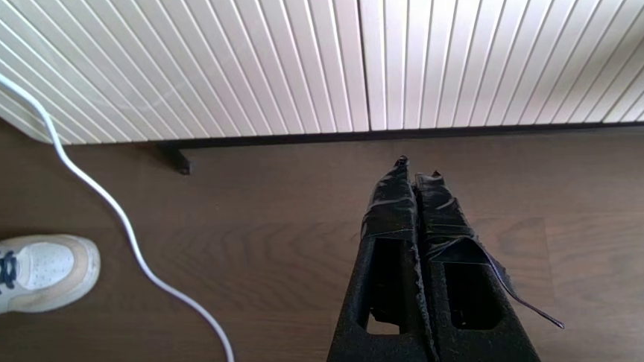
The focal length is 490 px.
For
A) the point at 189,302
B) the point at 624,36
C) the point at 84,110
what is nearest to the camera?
the point at 624,36

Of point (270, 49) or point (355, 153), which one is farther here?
point (355, 153)

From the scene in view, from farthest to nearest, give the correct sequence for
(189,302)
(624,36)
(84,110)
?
1. (189,302)
2. (84,110)
3. (624,36)

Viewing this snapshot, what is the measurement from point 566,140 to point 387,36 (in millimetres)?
477

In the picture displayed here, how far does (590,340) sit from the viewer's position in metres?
0.664

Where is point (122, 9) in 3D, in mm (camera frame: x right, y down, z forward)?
(-181, -156, 463)

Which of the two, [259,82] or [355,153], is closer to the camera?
[259,82]

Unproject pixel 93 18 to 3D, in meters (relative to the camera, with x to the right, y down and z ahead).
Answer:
(-0.212, -0.152, 0.475)

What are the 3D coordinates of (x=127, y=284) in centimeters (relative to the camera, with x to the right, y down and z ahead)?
(-32.0, 17.1, 81.1)

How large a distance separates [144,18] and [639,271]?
74.7 cm

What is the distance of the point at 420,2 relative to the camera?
448 millimetres

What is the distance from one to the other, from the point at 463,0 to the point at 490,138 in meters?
0.423

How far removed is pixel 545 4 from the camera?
44.7cm

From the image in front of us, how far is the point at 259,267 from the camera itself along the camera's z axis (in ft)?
2.589

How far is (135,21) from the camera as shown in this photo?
478mm

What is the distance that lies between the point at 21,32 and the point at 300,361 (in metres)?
0.538

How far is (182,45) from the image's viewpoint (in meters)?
0.510

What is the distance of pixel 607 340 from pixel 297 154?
1.896 ft

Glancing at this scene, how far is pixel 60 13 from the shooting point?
0.470m

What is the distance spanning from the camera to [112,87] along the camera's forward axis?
587 mm

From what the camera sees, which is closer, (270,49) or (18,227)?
(270,49)

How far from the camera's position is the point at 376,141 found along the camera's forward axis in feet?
2.808

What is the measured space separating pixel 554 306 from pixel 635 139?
0.331 m
